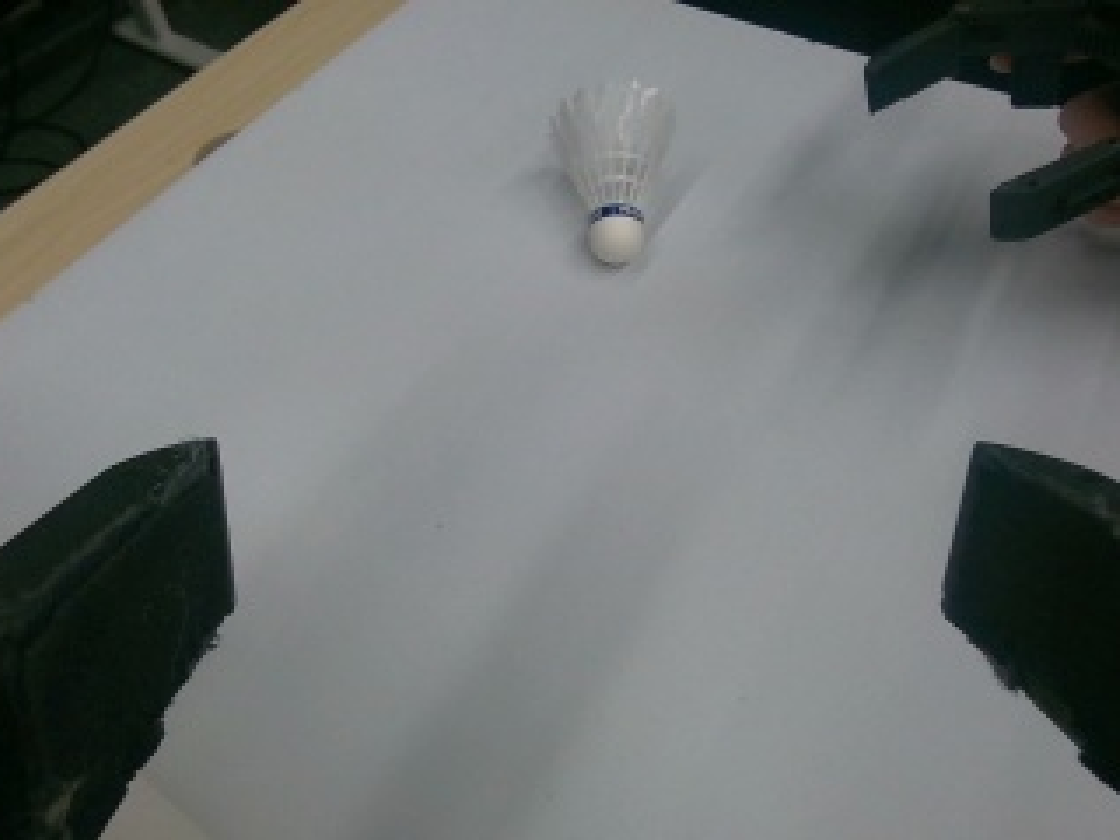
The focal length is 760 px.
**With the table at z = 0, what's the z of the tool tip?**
about 0.174 metres

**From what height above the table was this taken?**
about 0.272 metres

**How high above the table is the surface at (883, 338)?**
about 0.000 metres

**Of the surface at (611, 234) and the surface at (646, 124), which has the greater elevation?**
the surface at (646, 124)

